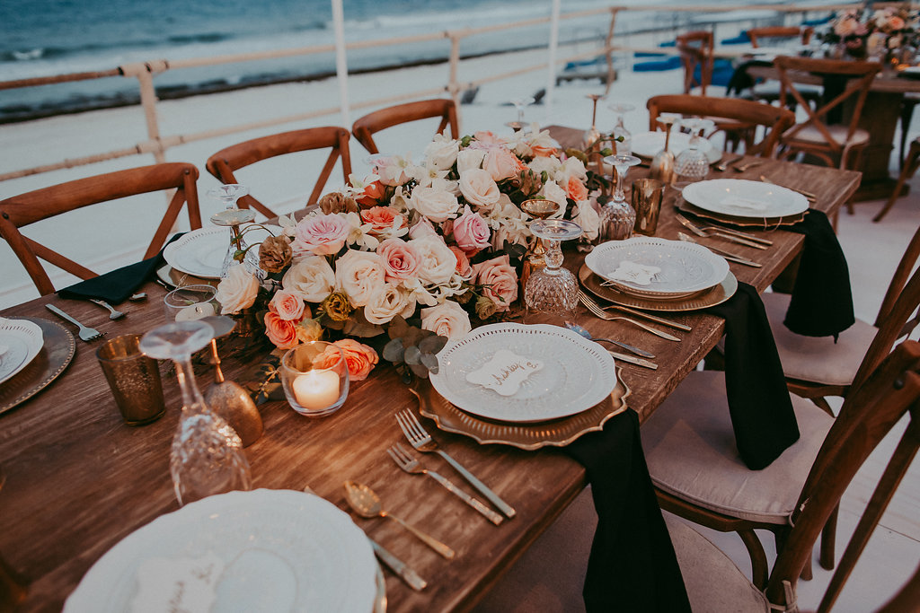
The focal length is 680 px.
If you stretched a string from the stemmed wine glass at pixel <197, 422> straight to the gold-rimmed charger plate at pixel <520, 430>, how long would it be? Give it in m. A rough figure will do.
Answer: About 0.43 m
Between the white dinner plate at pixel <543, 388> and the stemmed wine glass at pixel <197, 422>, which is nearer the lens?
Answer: The stemmed wine glass
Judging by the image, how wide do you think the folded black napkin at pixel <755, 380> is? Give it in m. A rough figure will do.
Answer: About 0.11 m
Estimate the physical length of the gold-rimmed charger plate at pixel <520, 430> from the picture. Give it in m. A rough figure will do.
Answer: About 0.29 m
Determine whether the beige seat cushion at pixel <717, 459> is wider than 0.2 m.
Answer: Yep
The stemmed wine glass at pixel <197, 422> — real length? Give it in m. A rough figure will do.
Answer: About 0.21 m
